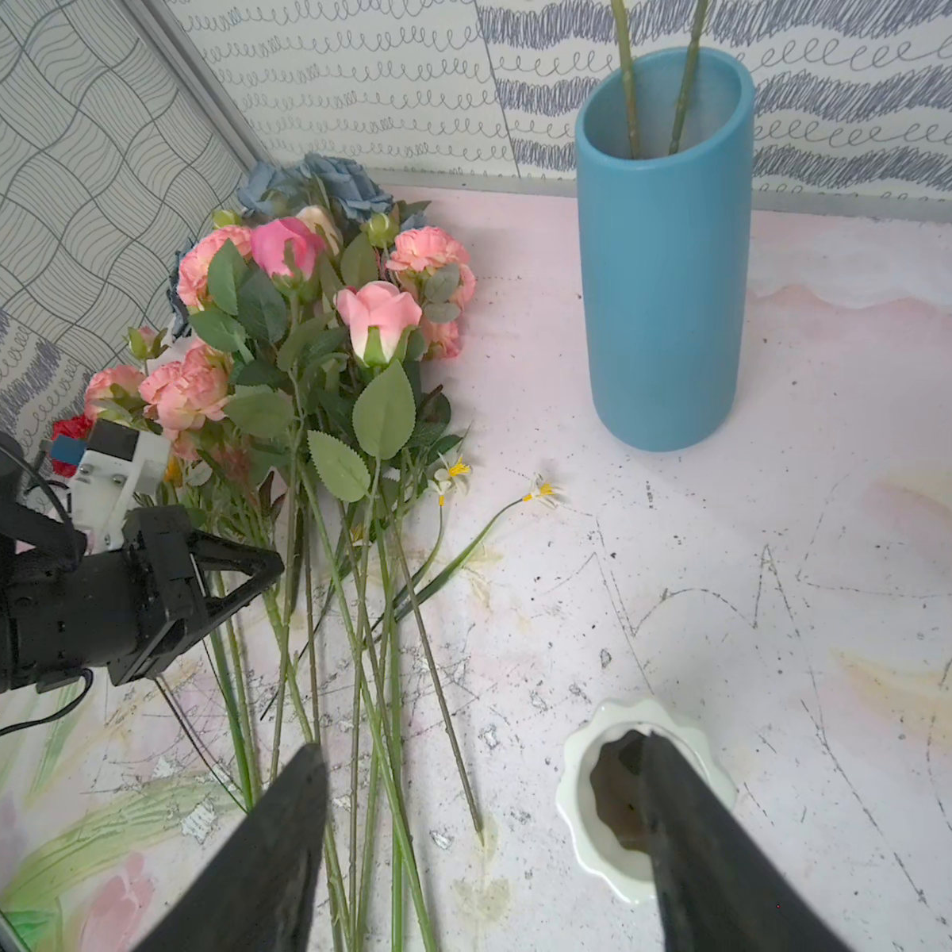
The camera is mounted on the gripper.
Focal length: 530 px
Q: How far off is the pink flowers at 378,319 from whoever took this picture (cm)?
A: 38.5 cm.
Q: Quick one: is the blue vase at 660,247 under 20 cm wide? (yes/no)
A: Yes.
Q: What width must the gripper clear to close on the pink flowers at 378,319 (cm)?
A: 5.5 cm.
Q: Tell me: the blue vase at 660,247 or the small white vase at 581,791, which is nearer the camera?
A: The small white vase.
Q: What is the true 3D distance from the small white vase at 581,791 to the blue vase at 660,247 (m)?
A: 0.204 m.
